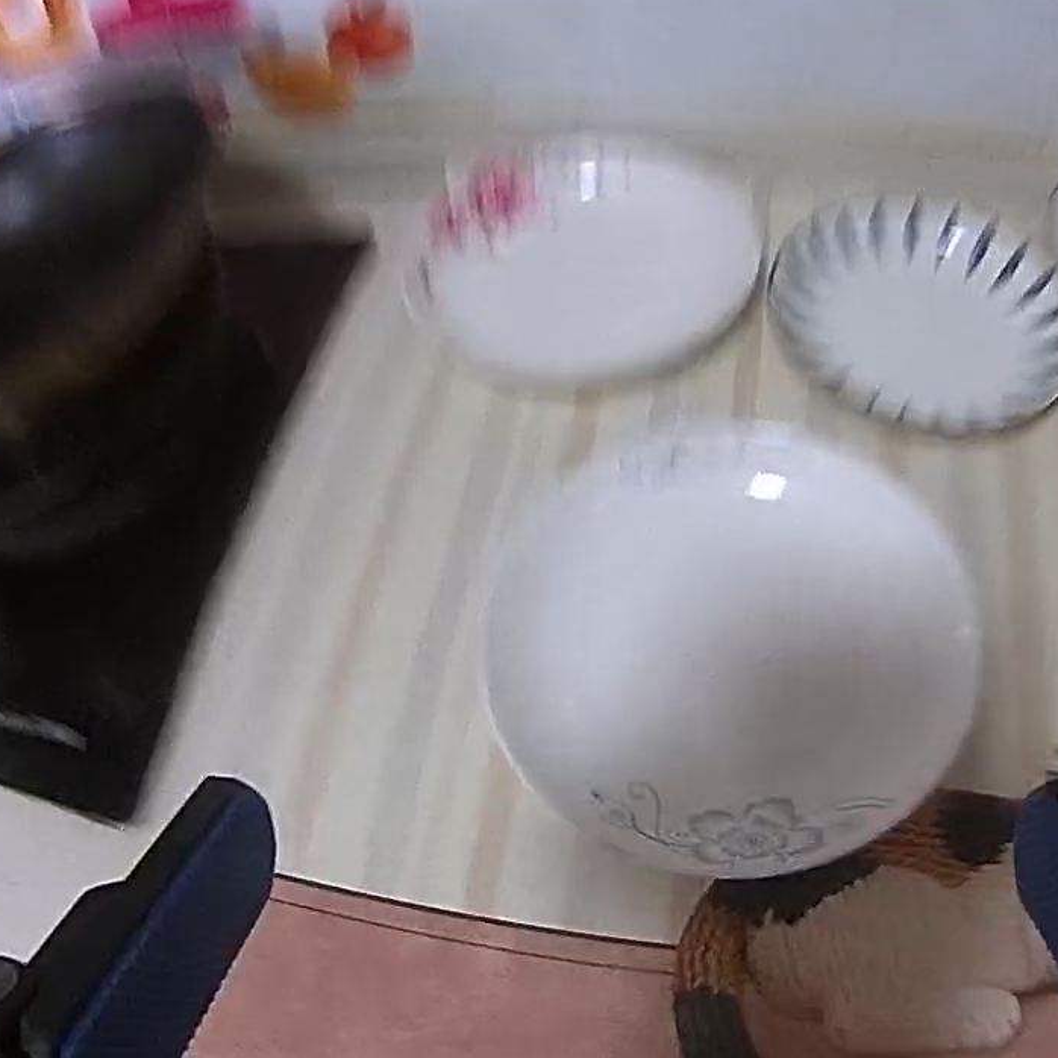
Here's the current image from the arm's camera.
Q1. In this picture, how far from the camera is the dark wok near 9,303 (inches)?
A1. I'd estimate 18.7 in.

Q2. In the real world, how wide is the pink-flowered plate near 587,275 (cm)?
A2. 21.3 cm or so.

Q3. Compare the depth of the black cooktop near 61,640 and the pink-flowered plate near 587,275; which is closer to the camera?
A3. Pretty sure it's the black cooktop.

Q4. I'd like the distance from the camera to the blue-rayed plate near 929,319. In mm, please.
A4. About 524 mm.

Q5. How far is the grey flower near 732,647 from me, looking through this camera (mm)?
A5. About 410 mm.

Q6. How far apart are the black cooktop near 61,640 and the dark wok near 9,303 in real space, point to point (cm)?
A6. roughly 22.2 cm

